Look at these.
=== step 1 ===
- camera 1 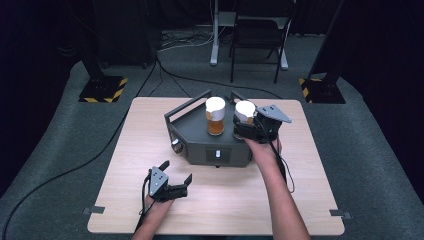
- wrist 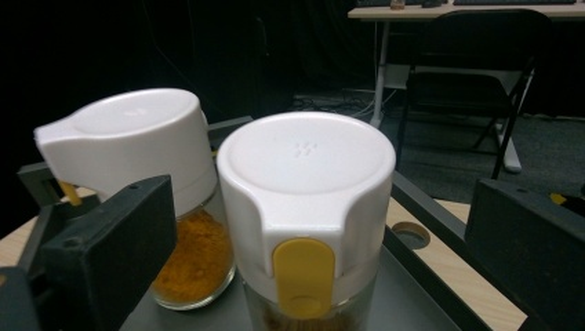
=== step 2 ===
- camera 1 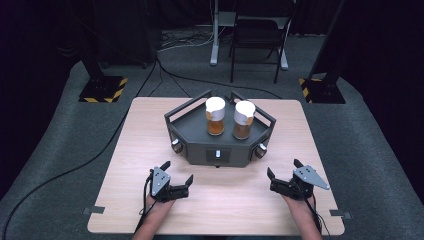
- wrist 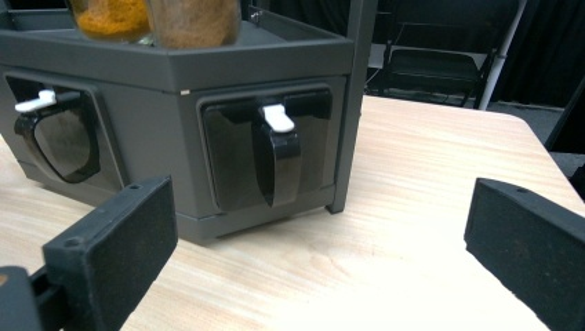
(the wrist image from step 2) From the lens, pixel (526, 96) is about 209cm away.
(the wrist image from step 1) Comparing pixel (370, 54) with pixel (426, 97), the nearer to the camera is pixel (426, 97).
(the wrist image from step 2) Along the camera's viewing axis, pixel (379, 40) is 196cm out.
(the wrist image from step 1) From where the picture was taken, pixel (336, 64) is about 221cm away.
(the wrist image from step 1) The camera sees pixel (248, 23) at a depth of 158cm.
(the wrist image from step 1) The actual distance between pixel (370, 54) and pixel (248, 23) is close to 95cm.
